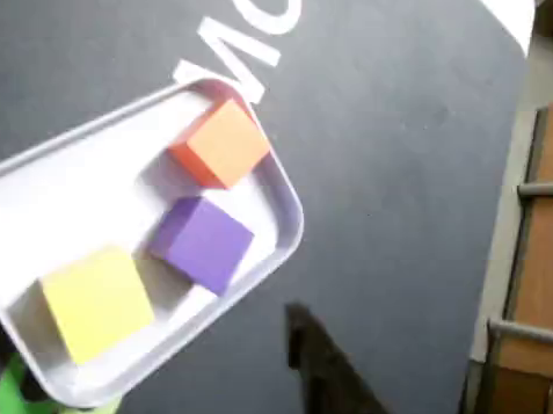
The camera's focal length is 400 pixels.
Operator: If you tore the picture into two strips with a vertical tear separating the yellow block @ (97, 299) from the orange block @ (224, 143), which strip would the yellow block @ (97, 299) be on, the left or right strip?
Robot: Left
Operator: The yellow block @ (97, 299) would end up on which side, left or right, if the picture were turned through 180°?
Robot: Right
